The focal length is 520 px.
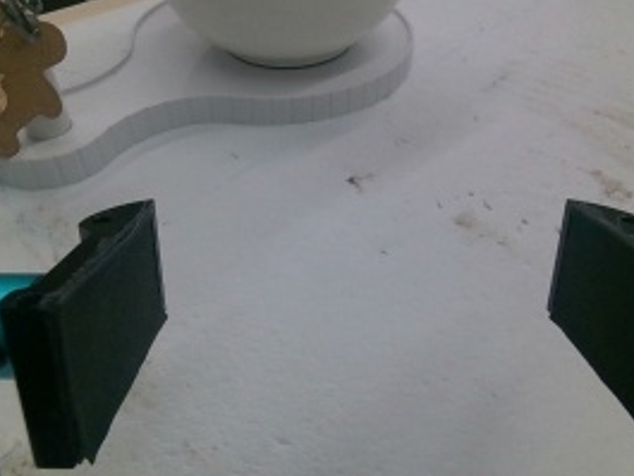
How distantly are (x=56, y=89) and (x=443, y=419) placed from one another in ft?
0.665

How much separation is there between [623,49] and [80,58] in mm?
343

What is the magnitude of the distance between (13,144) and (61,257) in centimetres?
5.7

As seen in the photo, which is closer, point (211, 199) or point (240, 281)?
point (240, 281)

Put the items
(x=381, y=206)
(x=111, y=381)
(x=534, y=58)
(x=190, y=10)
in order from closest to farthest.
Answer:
(x=111, y=381)
(x=381, y=206)
(x=190, y=10)
(x=534, y=58)

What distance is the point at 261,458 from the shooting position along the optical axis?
5.82 inches

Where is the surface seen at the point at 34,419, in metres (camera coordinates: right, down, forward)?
(-0.039, 0.025, 0.072)

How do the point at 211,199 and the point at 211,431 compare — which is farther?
the point at 211,199

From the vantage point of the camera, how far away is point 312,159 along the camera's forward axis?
0.810 ft

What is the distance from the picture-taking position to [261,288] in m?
0.191

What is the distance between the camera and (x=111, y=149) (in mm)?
239

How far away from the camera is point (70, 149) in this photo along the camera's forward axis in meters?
0.225

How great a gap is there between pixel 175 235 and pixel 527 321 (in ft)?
0.448

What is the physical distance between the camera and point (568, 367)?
6.72 inches

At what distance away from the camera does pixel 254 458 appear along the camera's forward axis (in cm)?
14.8

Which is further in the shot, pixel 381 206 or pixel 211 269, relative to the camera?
pixel 381 206

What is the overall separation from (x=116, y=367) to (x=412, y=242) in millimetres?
144

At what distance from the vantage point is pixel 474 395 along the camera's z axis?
0.163m

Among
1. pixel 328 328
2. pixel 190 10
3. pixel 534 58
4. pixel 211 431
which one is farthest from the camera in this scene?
pixel 534 58

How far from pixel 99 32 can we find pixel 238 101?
124 millimetres

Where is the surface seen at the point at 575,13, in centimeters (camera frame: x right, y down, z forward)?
(19.5, -17.0, 38.8)

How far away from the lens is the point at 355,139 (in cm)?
25.8

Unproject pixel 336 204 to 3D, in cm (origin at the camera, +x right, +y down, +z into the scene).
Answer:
(0.8, -1.5, 22.4)
